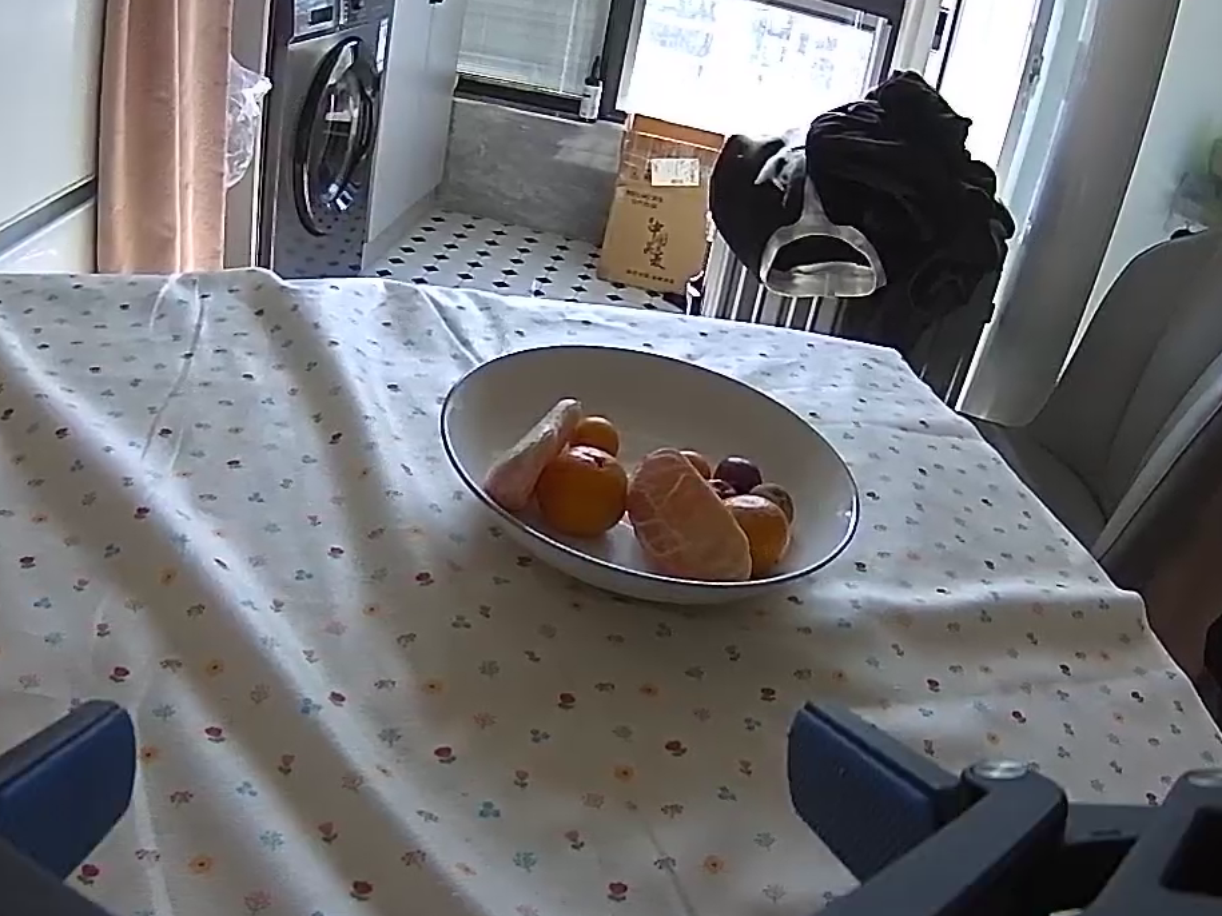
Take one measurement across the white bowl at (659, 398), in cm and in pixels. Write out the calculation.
Real span ≈ 20.2 cm
Edges: (442, 427), (855, 527)
Apparent span = sqrt((855 - 442)^2 + (527 - 427)^2) = 425 px
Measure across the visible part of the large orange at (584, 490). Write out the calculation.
Real span ≈ 4.0 cm
Edges: (537, 485), (625, 496)
Apparent span = sqrt((625 - 537)^2 + (496 - 485)^2) = 89 px
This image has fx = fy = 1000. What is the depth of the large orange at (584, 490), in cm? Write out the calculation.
Distance = focal length * real span / apparent span = 1000 * 4.0 / 89 = 44.9 cm
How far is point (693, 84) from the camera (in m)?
2.809
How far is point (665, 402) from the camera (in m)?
0.540
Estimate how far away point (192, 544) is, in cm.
40.2
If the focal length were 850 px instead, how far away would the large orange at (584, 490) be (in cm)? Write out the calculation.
Distance = focal length * real span / apparent span = 850 * 4.0 / 89 = 38.2 cm
